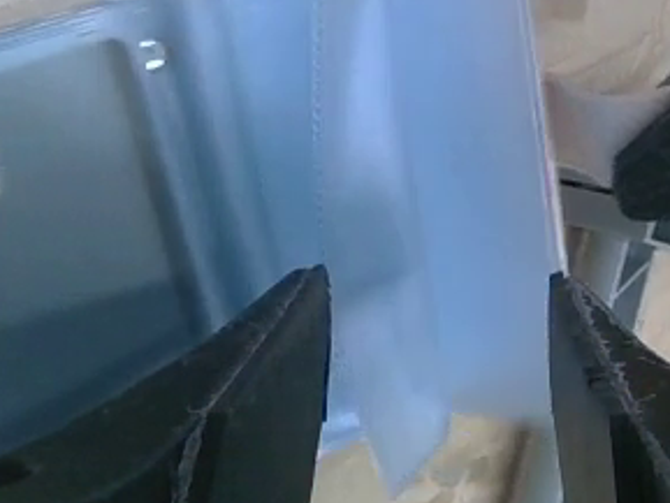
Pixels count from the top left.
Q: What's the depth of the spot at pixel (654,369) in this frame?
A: That's 10 cm.
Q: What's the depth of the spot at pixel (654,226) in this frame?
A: That's 21 cm.
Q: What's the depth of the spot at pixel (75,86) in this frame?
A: That's 15 cm.
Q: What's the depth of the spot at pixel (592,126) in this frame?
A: That's 17 cm.
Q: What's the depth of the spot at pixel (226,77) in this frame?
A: That's 15 cm.
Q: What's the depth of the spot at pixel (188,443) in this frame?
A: That's 9 cm.
